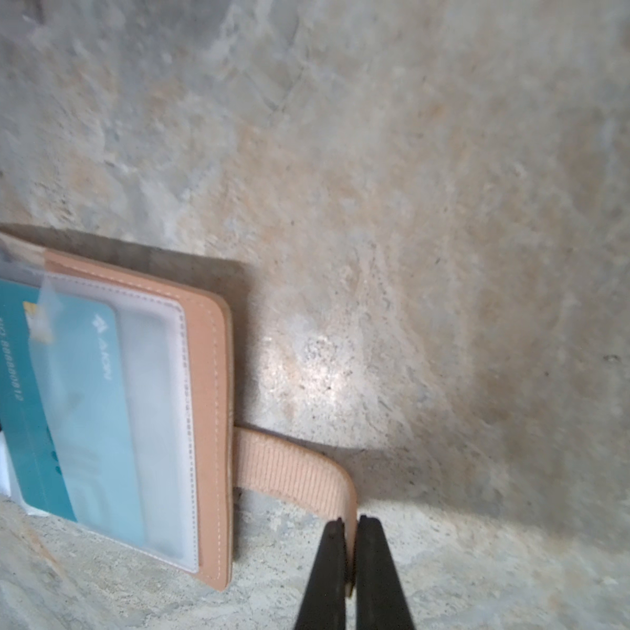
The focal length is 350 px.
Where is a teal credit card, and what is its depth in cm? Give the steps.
Location: (53, 373)
Edge pixels: (33, 286), (107, 534)
Apparent size = sqrt((107 - 33)^2 + (534 - 286)^2) = 259 px
Actual size ≈ 9.2 cm
Depth = focal length * actual size / apparent size = 350 * 9.2 / 259 = 12.4 cm
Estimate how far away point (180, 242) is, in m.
0.09
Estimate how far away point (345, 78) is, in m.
0.07
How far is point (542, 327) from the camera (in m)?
0.08
